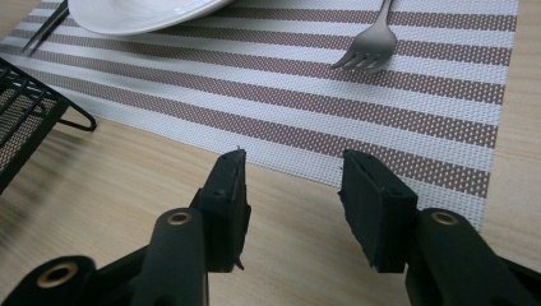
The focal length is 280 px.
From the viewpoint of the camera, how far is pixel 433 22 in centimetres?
15.3

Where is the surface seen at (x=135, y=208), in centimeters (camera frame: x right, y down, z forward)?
(-7.4, 3.1, 15.3)

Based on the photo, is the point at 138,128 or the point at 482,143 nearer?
the point at 482,143

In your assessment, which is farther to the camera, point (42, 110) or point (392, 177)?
point (42, 110)

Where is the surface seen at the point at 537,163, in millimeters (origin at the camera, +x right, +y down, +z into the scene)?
(106, 4, 109)

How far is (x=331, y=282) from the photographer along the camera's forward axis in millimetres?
110

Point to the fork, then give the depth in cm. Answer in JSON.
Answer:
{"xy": [370, 41], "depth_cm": 15.6}

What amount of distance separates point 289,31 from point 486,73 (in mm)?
113

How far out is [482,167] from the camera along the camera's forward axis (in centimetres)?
11.3

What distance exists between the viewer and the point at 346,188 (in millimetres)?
95

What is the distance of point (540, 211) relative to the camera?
4.01 inches

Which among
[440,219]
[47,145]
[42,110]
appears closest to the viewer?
[440,219]

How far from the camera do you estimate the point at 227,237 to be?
0.072 metres

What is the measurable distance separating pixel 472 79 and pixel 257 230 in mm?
125

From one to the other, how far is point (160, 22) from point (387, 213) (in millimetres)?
165

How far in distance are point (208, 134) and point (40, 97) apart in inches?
3.79

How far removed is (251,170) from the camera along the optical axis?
143 mm

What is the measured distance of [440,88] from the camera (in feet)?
0.440
